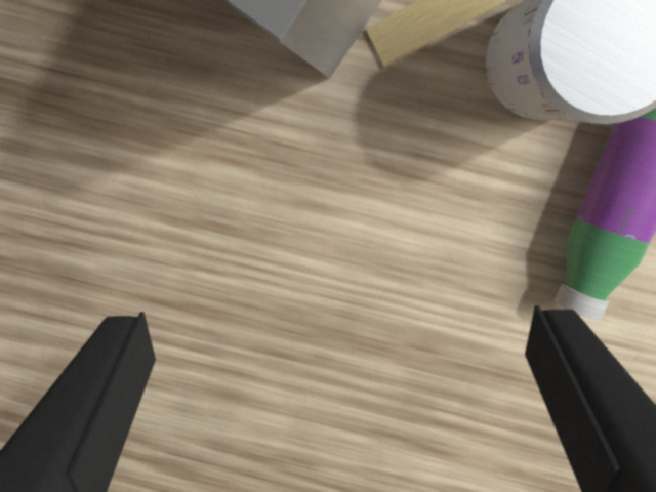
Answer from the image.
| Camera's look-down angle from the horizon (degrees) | 76 |
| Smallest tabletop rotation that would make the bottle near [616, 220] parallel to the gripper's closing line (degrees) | 72 |
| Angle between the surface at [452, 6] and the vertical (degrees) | 90 |
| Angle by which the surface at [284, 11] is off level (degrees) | 0 |
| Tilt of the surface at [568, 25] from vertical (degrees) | 90 |
